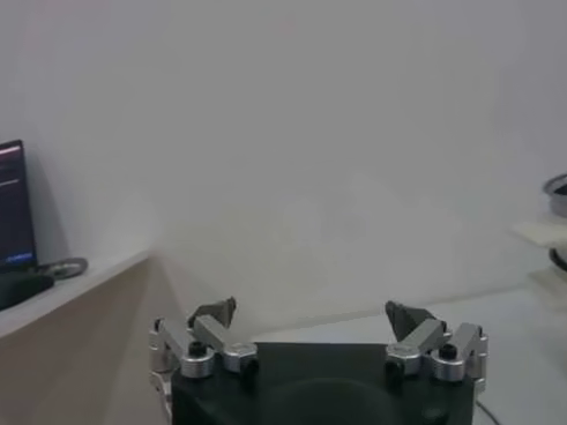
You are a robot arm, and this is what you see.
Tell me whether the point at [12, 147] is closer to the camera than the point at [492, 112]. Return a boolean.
False
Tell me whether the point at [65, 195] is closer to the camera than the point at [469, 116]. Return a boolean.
False
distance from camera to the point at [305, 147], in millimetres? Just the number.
650
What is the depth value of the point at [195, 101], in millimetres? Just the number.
674
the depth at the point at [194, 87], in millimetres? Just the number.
672
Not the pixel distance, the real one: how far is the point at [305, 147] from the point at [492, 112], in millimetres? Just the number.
304
